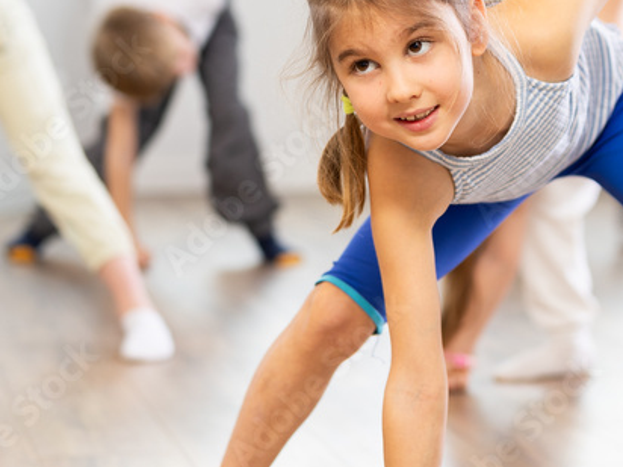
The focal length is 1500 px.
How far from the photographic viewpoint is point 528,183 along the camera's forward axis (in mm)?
1454

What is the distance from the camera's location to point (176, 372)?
8.25 ft

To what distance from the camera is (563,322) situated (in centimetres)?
245

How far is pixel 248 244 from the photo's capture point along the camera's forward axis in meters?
3.99

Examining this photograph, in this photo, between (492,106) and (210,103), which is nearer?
(492,106)

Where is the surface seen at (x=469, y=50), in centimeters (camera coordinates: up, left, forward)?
(16, -14, 128)

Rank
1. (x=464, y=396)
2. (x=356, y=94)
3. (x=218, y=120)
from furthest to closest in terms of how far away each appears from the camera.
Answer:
(x=218, y=120)
(x=464, y=396)
(x=356, y=94)

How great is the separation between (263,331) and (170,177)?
2208 millimetres

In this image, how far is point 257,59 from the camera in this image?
492 cm

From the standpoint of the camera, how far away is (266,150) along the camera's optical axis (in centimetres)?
496

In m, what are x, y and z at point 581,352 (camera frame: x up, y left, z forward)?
(-0.20, -0.44, 2.45)

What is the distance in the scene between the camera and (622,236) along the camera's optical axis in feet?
12.6

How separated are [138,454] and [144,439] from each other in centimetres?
8

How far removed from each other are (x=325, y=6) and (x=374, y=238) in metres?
0.23

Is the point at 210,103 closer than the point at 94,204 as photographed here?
No

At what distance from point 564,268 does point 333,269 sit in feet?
3.23

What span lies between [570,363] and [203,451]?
0.71 meters

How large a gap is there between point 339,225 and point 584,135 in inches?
10.6

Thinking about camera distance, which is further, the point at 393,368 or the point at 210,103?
the point at 210,103

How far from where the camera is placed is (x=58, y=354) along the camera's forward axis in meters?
2.68

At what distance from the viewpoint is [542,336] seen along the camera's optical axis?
2758mm

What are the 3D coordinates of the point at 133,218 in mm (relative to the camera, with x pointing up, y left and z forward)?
(44, 513, 4371)

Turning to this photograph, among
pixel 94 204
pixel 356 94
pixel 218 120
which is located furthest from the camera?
pixel 218 120
